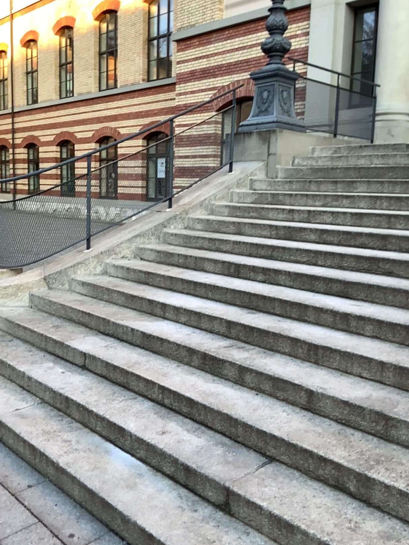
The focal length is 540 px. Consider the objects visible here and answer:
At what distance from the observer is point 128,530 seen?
249 cm

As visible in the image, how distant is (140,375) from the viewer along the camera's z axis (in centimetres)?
341

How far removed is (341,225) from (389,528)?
289 centimetres

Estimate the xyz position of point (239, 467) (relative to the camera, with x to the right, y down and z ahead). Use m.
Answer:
(0.17, 0.92, 2.57)

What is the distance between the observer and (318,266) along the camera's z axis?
13.7ft

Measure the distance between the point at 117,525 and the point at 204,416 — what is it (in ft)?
2.36

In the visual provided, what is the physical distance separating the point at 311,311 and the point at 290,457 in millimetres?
1274

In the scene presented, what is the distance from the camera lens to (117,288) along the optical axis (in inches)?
190

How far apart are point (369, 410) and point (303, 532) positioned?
2.46ft

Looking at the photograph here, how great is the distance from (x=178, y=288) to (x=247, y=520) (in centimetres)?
232

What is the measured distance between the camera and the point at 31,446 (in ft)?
10.3

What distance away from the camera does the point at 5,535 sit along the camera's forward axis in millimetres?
2504

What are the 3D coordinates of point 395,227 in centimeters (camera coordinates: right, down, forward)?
(154, -36, 436)

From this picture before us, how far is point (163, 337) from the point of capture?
3796mm

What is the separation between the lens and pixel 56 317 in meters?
4.63

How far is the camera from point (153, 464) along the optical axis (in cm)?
281

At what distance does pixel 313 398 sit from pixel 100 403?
4.31 feet

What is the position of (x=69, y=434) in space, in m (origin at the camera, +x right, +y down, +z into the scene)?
(-0.79, 0.94, 3.16)
